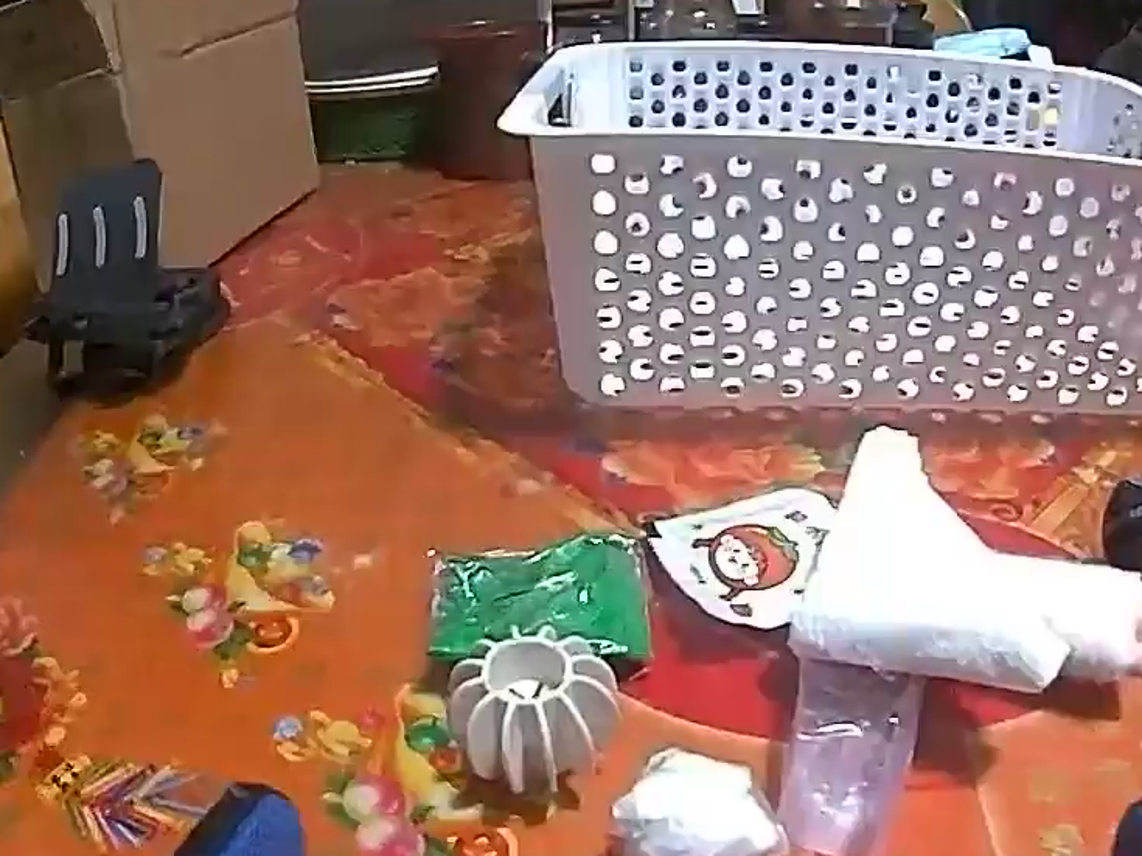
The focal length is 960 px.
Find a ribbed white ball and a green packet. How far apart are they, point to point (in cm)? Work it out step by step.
Ribbed white ball: pixel (529, 707), depth ≈ 22.2 cm
Green packet: pixel (541, 591), depth ≈ 28.4 cm
Difference in the image plane ≈ 2.4 cm
Depth difference = 28.4 − 22.2 = 6.2 cm
Distance = √(difference in the image plane² + depth difference²) = √(2.4² + 6.2²) = 6.6 cm
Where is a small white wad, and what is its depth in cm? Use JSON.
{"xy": [696, 816], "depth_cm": 20.8}
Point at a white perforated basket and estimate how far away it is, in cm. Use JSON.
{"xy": [891, 280], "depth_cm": 33.4}
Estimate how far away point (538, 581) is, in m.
0.29
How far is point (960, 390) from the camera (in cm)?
37.2
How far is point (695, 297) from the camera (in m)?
0.34
